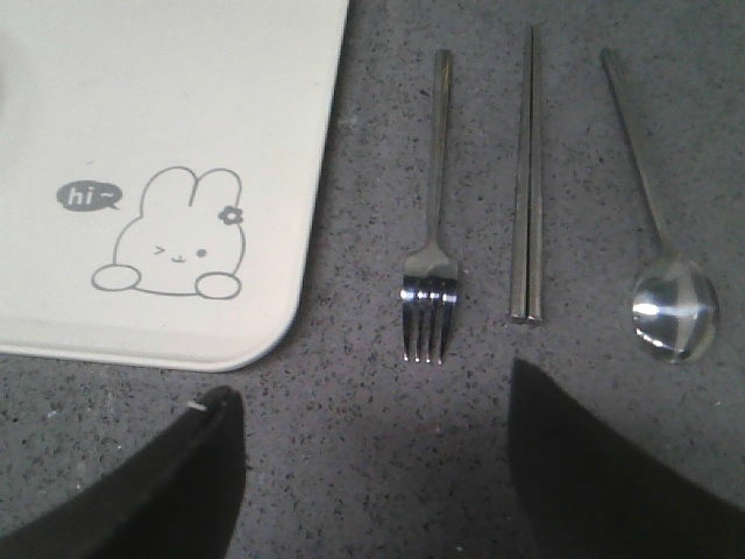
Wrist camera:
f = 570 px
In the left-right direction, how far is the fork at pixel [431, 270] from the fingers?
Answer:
Right by 24 mm
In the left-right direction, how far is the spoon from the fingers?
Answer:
Right by 130 mm
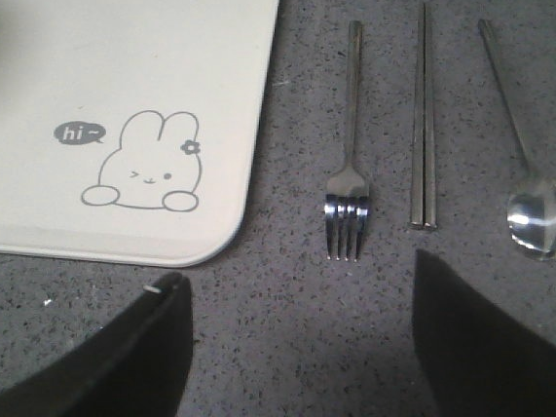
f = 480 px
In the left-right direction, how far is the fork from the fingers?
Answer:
Right by 26 mm
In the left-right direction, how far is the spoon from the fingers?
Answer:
Right by 132 mm
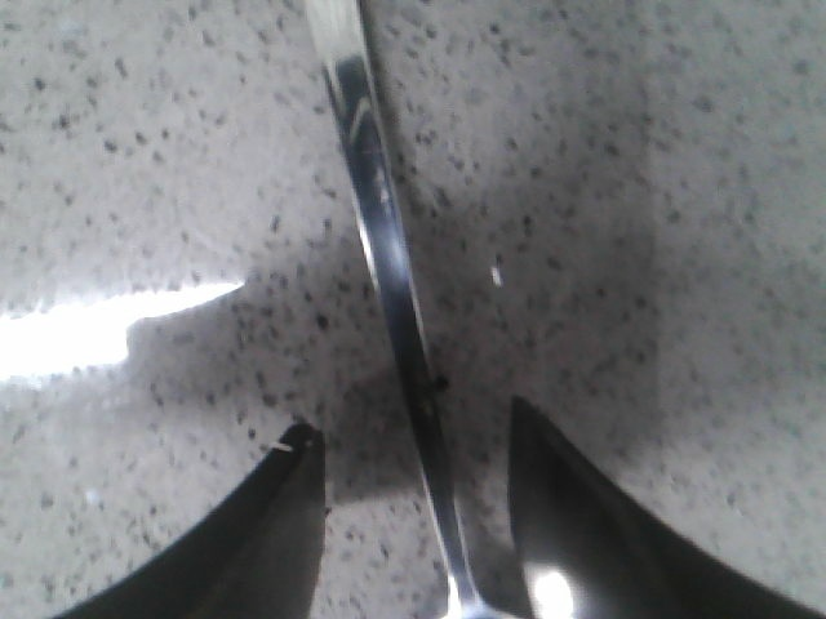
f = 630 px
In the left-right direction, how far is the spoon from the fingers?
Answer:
Left by 15 mm
